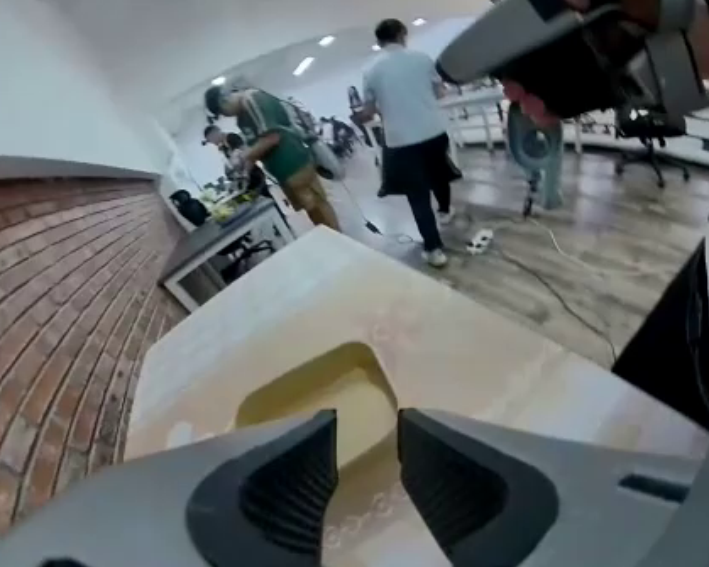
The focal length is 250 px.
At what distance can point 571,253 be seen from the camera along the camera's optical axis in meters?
1.138

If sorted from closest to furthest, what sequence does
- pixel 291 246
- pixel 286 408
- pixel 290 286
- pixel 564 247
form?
pixel 286 408
pixel 290 286
pixel 291 246
pixel 564 247

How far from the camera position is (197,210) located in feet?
8.281

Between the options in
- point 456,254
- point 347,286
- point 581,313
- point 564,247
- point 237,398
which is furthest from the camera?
point 456,254

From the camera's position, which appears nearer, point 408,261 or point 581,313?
point 581,313

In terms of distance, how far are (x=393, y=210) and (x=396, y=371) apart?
2.461m

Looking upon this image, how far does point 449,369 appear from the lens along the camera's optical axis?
9.23 inches

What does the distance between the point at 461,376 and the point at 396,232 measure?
79.84 inches

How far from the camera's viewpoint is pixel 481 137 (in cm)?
291.5

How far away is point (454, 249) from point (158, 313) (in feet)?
5.762

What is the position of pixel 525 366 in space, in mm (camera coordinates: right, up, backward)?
(155, -76, -199)

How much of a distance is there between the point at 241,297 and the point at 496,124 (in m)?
3.549

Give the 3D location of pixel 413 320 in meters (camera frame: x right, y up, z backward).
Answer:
(0.072, -0.045, -0.304)

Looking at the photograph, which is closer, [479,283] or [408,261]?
[479,283]

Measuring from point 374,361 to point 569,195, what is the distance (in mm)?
2137

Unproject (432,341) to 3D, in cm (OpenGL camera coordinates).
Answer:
(8.5, -6.4, -27.0)

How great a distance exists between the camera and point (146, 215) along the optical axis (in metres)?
1.727

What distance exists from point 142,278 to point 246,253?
205.1 cm

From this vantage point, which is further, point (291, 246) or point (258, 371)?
point (291, 246)

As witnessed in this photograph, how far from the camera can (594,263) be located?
3.324 ft

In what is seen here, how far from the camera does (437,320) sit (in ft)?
0.943

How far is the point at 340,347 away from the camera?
0.853 feet

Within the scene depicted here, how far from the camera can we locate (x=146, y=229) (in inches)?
62.24
